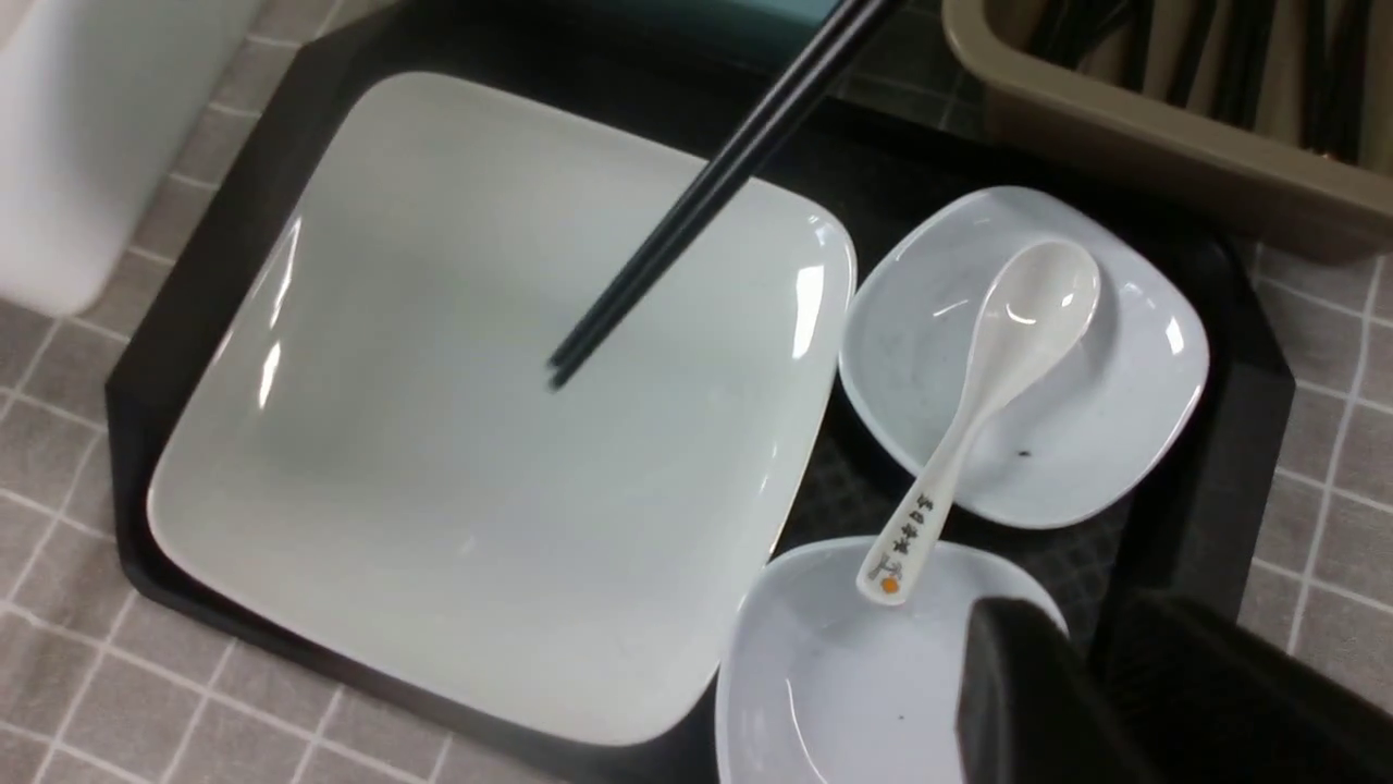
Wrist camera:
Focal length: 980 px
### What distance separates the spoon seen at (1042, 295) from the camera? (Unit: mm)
403 mm

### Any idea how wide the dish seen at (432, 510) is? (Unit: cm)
24.4 cm

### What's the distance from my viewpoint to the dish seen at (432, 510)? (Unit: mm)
399 mm

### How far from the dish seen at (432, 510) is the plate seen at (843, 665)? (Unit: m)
0.175 m

